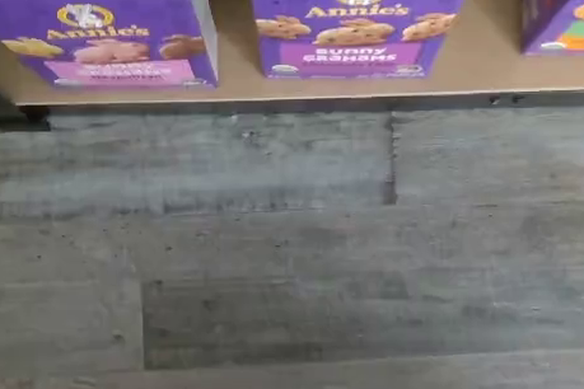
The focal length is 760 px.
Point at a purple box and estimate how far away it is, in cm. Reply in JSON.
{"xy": [339, 23], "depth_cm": 52.9}
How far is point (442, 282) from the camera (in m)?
0.709
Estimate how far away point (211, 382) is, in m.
0.704
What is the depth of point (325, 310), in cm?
70.7
